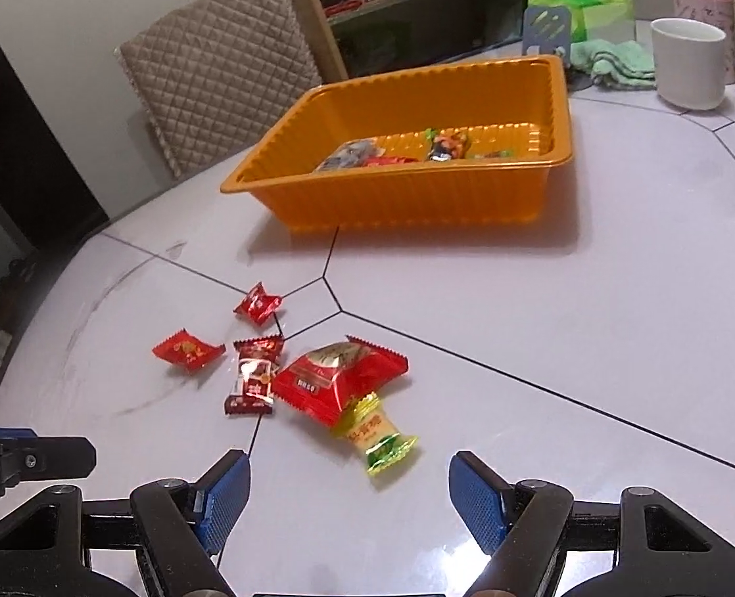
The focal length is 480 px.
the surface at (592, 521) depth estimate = 77 millimeters
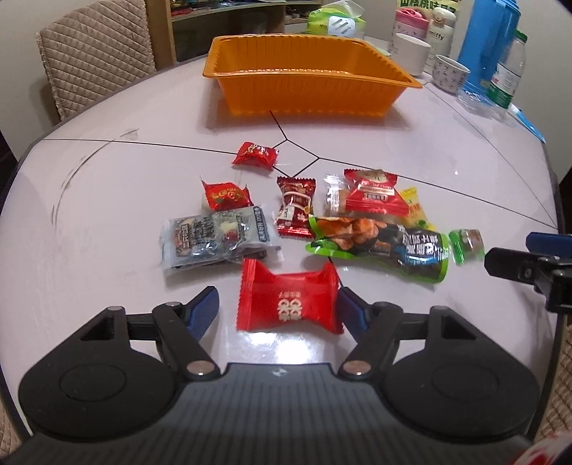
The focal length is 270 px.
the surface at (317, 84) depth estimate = 281 millimeters
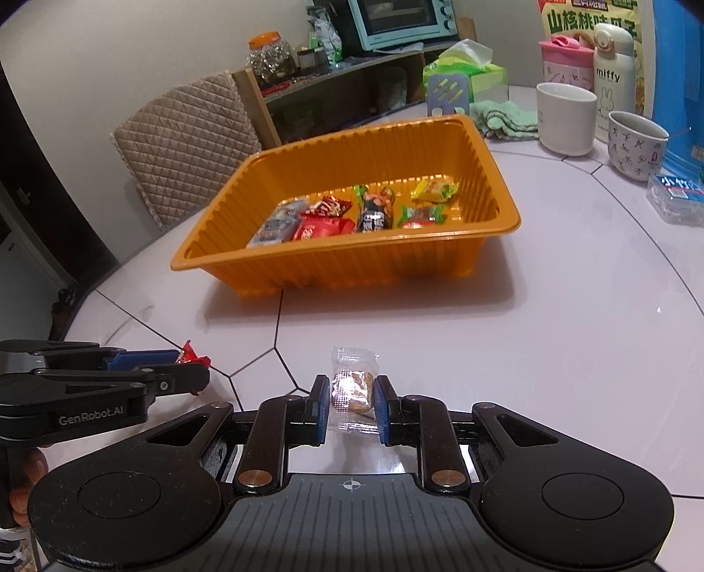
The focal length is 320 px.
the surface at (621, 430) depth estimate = 140 millimeters
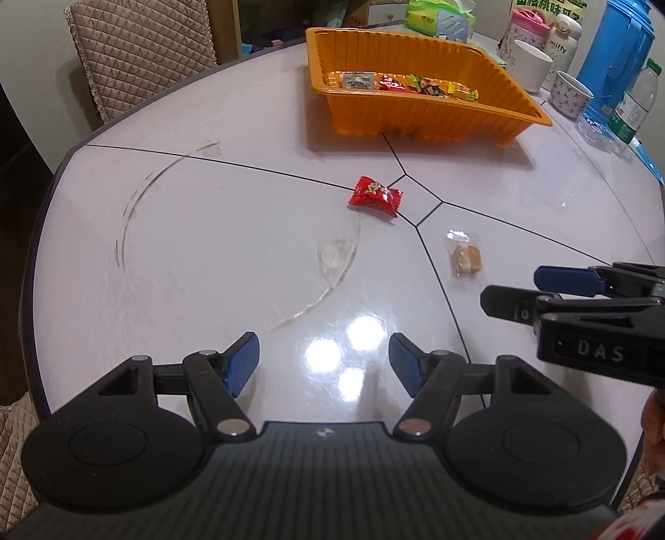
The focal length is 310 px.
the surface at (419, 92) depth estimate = 355 millimeters
